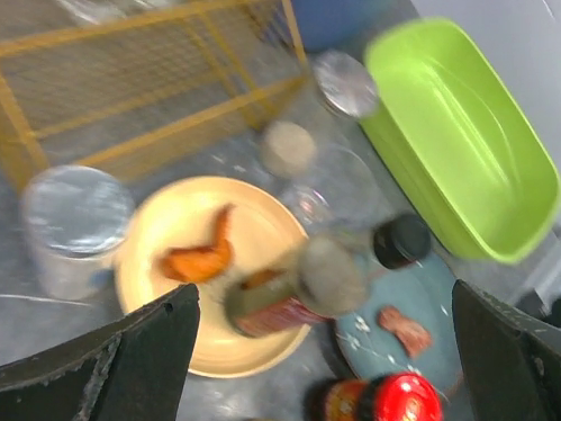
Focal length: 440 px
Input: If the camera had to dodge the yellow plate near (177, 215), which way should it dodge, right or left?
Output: right
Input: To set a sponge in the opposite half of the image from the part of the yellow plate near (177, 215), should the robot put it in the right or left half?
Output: right
